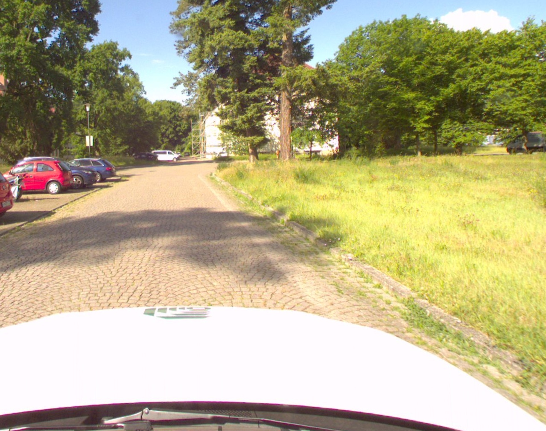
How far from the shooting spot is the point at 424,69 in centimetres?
3677

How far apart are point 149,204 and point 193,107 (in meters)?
24.2

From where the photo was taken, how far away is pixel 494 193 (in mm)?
12655

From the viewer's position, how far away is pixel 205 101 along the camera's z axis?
3251 cm

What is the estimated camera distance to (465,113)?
125ft

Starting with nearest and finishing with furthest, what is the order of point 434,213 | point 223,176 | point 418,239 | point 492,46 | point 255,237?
point 418,239 → point 255,237 → point 434,213 → point 223,176 → point 492,46

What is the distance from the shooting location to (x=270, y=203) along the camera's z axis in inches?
450

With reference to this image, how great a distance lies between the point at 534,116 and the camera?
32.7 metres

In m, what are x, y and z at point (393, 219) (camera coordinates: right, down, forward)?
(2.05, 0.01, 8.43)

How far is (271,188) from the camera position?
13683mm

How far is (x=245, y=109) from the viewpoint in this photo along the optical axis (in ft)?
102

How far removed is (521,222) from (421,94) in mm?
31406

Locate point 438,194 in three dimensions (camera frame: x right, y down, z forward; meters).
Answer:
(4.29, -0.66, 12.85)

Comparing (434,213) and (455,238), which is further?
(434,213)

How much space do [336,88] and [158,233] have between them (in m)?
23.1

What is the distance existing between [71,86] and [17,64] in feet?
25.1

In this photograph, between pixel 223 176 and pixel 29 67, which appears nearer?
pixel 223 176

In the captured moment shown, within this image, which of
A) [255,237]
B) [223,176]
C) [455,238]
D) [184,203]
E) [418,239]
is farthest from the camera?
[223,176]

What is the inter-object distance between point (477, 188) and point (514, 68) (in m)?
24.3

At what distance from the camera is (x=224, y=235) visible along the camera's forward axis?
758 centimetres

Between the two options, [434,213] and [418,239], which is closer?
[418,239]

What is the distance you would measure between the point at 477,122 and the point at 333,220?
33422 mm

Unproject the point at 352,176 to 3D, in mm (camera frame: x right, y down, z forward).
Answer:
(2981, -1637, 17940)
